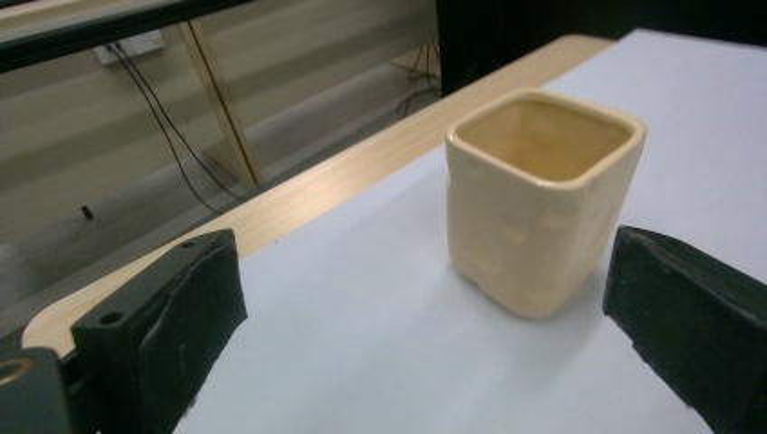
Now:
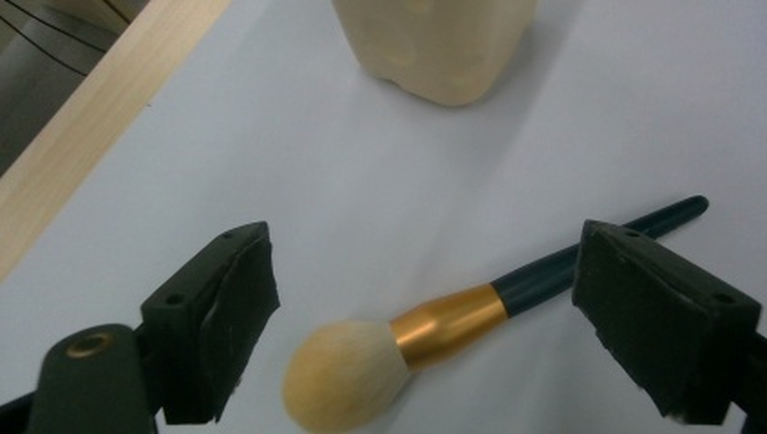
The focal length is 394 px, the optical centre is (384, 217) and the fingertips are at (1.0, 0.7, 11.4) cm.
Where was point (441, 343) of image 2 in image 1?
out of view
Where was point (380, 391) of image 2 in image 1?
out of view
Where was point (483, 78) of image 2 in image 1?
[551, 301]
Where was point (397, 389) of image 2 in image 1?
out of view
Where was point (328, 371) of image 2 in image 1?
out of view
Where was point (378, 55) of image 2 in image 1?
[471, 260]
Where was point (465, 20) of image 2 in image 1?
[547, 254]
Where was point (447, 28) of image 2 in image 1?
[533, 256]
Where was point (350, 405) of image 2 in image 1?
out of view
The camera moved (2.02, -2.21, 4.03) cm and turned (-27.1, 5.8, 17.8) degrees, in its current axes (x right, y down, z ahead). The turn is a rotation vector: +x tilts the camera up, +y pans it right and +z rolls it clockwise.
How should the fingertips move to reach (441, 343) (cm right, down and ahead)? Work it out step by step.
Same point in image 1: out of view, so can't triangulate
Depth ≈ 15.3 cm
Right of the camera = (x - centre x) * depth / focal length = (441 - 384) * 15.3 / 394 = 2.2 cm
Down from the camera = (y - centre y) * depth / focal length = (343 - 217) * 15.3 / 394 = 4.9 cm
Offset = (right, down, depth) - fingertips = (2.2, 4.9, 15.3) - (1.0, 0.7, 11.4) = (1.2, 4.2, 3.9) cm
Would closing now pinch that exact spot? no
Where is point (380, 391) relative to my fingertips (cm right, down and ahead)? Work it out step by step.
Same point in image 1: out of view, so can't triangulate
Depth ≈ 14.8 cm
Right of the camera = (x - centre x) * depth / focal length = (380 - 384) * 14.8 / 394 = -0.2 cm
Down from the camera = (y - centre y) * depth / focal length = (391 - 217) * 14.8 / 394 = 6.5 cm
Offset = (right, down, depth) - fingertips = (-0.2, 6.5, 14.8) - (1.0, 0.7, 11.4) = (-1.2, 5.8, 3.4) cm
Would closing now pinch that exact spot? no
